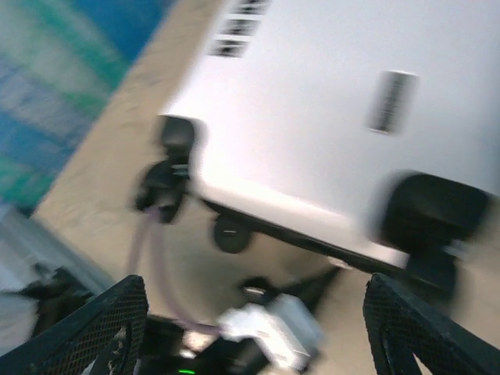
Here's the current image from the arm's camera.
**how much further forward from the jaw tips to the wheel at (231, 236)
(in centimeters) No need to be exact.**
27 centimeters

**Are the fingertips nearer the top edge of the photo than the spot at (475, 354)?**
yes

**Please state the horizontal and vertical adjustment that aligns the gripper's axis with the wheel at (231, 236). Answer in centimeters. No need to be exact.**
left 3 centimeters, down 19 centimeters

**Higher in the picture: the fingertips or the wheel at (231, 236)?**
the wheel at (231, 236)

